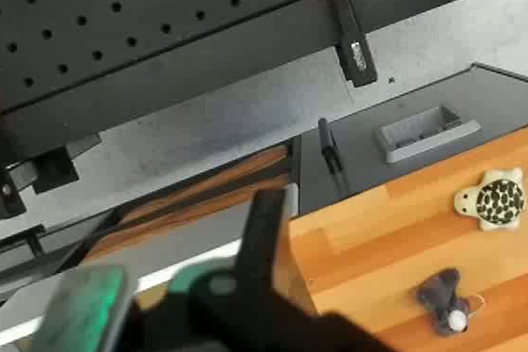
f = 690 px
Does a 14cm opening suffice to grasp the plush turtle at (490, 201) across its width?
a. Yes b. No
a
I'd like the distance from the camera to the plush turtle at (490, 201).
a. 193.4cm b. 331.5cm c. 65.9cm d. 112.9cm
c
